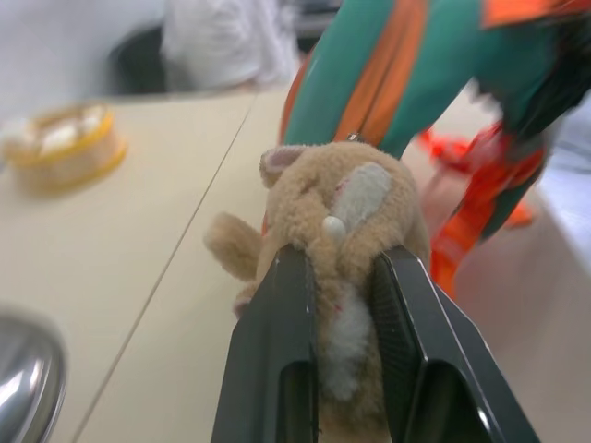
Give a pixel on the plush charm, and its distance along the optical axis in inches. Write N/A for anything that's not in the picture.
column 337, row 209, 3 inches

